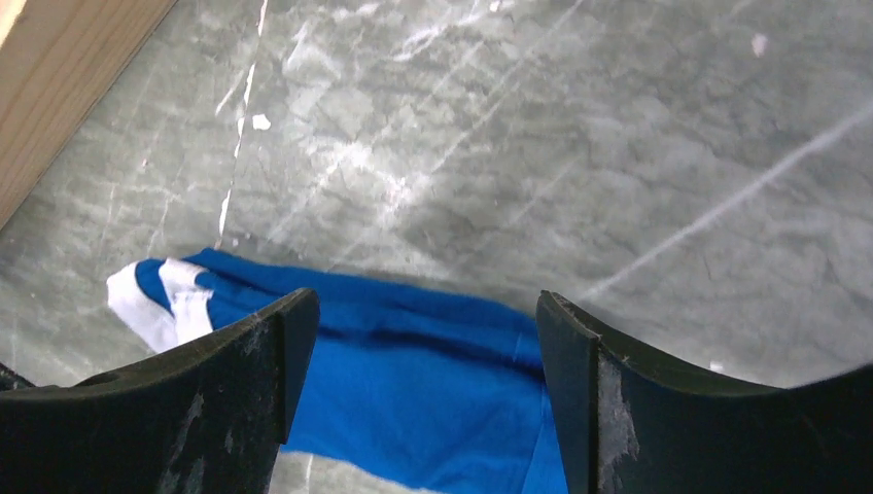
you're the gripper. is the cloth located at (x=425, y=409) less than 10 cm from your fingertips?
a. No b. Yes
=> b. Yes
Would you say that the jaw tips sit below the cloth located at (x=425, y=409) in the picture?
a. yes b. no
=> b. no
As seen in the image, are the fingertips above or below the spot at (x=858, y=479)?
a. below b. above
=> b. above
